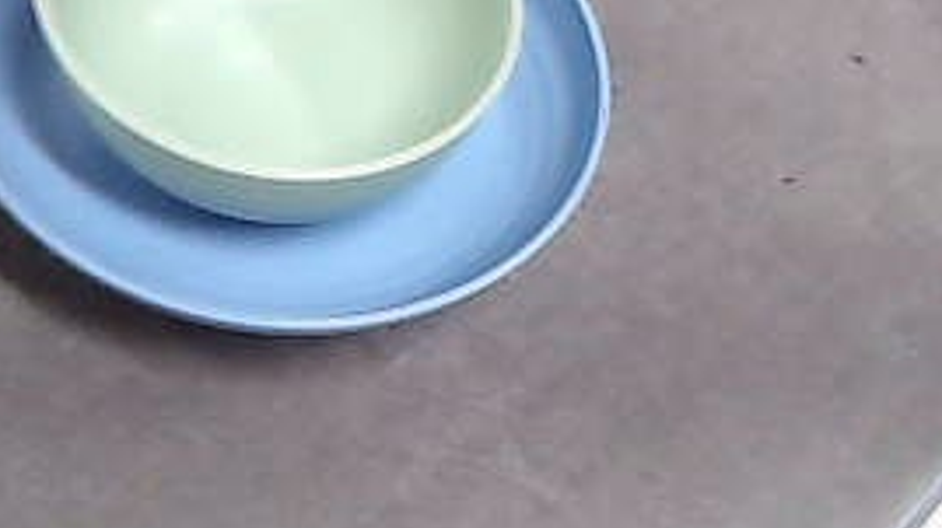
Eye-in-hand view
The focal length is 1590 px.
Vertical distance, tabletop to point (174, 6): 2.8 cm.
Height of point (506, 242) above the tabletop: 2.6 cm.
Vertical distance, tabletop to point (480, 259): 2.3 cm.
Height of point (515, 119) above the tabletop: 2.3 cm.
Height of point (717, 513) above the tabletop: 0.0 cm.
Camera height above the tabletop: 39.4 cm.
